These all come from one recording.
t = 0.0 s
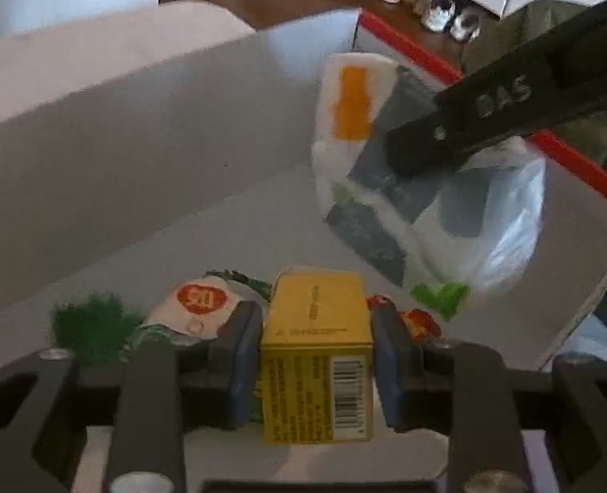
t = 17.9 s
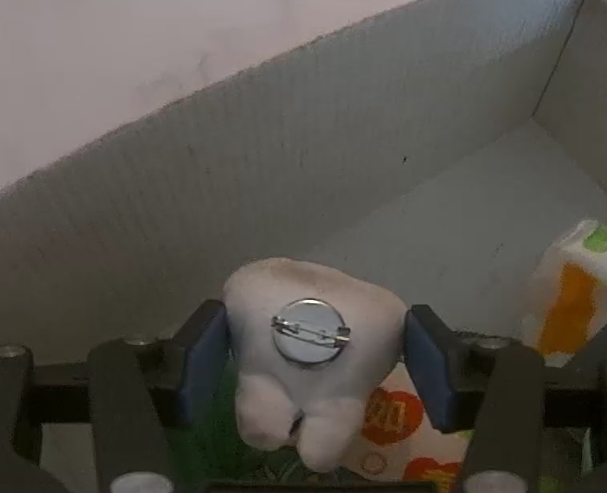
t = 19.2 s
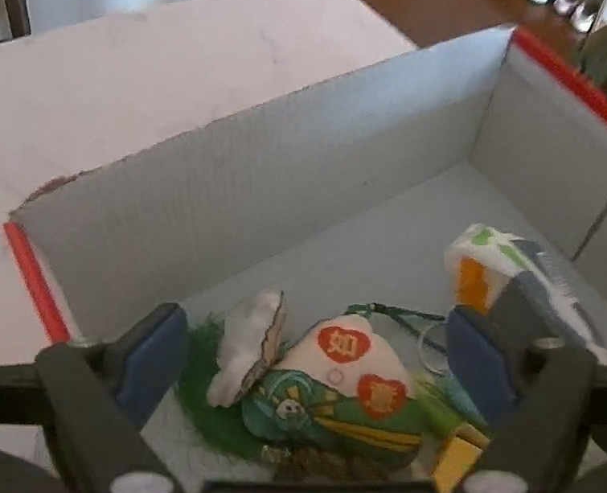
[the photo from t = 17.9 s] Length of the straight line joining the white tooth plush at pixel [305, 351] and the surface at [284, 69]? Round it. About 8 centimeters, straight-line.
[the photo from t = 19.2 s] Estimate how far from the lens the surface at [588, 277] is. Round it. Estimated at 34 centimeters.
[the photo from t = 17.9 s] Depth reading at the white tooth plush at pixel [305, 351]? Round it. 14 centimeters or so.
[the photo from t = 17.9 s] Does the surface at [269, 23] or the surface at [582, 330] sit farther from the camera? The surface at [269, 23] sits farther back.
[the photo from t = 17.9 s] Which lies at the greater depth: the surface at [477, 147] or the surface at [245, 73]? My answer is the surface at [477, 147].
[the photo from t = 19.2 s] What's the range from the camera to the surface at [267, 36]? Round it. Looks like 46 centimeters.
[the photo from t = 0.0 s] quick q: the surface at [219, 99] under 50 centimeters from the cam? yep
